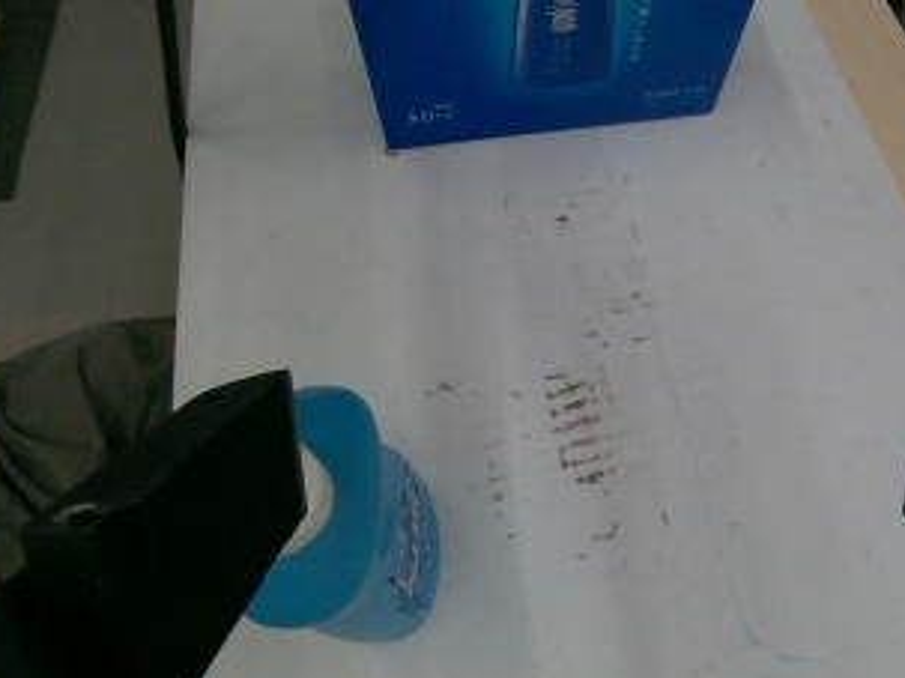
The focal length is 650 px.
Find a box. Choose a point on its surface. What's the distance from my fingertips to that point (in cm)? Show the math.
Where the fingertips would meet: at (593, 395), depth ≈ 11.2 cm
Box: at (488, 67), depth ≈ 41.6 cm
Forward = object depth - fingertip depth = 41.6 - 11.2 = 30.4 cm
Right of the fingertips ≈ -4.4 cm
Down from the fingertips ≈ -19.3 cm
Straight-line distance = √(forward² + right² + down²) = √(30.4² + (-4.4)² + (-19.3)²) = 36.3 cm
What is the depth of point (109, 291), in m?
1.16
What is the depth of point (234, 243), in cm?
43.8
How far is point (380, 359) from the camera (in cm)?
40.6
